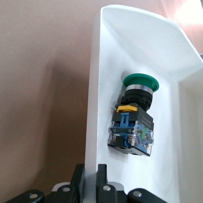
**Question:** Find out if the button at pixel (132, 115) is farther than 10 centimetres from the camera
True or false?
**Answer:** True

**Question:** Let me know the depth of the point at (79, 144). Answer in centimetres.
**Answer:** Roughly 25.1 centimetres

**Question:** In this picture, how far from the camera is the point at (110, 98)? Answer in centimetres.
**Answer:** Roughly 20.7 centimetres

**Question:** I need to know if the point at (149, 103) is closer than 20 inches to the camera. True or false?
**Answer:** True

